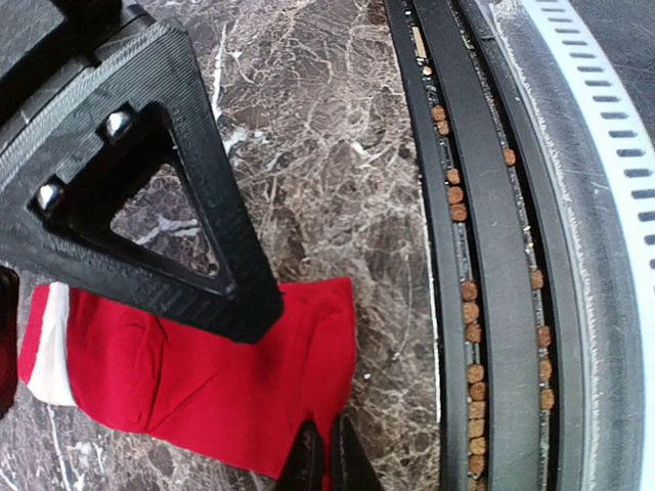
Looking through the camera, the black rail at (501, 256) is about 12.8 cm away.
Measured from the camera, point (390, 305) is 13.6 cm away.
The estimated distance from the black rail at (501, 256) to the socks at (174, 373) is 15.2 cm.
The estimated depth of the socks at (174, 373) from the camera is 14.6 cm.
